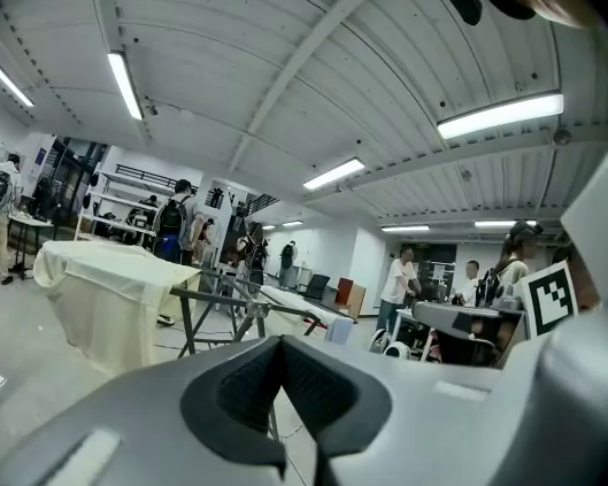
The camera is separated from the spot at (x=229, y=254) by 306.9 cm.
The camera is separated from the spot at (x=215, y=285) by 296.7 cm.
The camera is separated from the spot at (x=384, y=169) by 269.3 cm.
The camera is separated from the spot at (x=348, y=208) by 487.1 cm.
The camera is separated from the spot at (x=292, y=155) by 286.5 cm.
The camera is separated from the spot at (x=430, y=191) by 292.8 cm.
